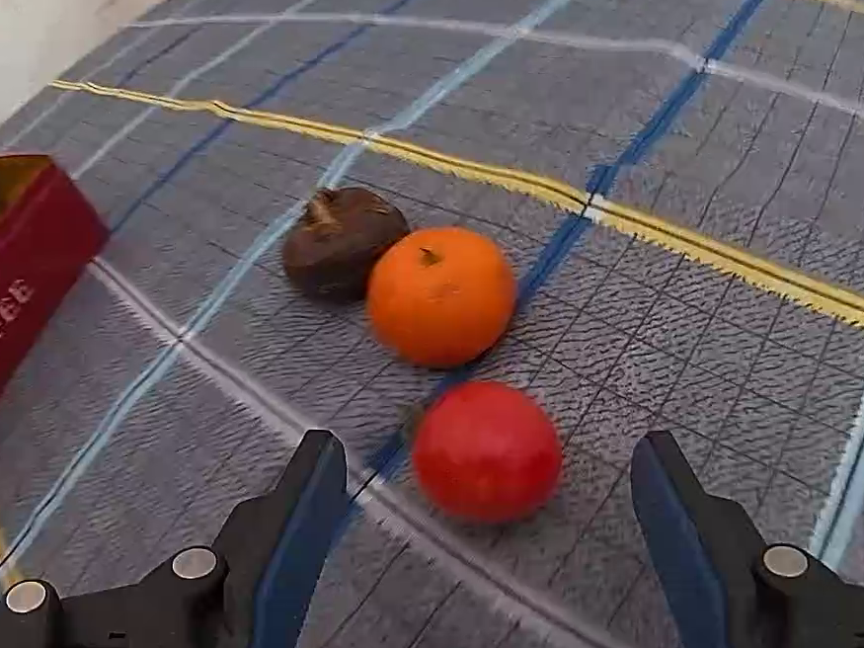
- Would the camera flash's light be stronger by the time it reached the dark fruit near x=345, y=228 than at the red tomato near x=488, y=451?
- no
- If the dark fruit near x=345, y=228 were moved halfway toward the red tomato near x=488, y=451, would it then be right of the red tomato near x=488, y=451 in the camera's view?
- no
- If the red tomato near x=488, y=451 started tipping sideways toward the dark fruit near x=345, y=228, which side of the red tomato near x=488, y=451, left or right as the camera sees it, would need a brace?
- left
